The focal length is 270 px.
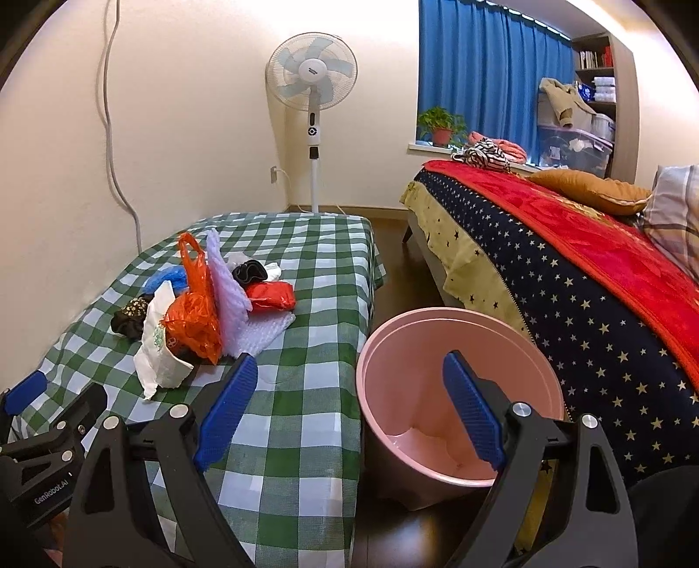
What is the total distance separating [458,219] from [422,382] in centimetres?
41.5

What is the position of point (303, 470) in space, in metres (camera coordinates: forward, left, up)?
(0.163, 0.033, -0.136)

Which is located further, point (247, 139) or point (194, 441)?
point (247, 139)

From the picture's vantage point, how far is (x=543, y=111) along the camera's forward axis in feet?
4.90

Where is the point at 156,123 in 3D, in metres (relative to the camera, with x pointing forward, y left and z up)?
(0.409, 0.441, 0.374)

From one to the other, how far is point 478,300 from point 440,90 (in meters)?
2.10

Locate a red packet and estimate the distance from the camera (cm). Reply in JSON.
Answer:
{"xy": [271, 295], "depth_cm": 30.0}

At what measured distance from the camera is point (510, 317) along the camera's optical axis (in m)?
0.36

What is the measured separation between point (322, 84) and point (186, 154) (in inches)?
32.95

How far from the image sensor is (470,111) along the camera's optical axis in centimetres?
175.2

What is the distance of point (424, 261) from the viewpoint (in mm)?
1257

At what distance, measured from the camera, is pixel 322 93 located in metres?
1.08

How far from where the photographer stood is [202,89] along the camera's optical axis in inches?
21.19

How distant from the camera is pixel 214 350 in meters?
0.23

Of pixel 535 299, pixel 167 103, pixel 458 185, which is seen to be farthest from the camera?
pixel 458 185

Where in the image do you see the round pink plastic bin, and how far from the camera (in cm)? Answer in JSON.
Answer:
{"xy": [412, 379], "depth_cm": 39.7}

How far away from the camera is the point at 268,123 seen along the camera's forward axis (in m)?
1.12

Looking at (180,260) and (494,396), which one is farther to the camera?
(180,260)

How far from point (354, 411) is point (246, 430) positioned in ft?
0.32
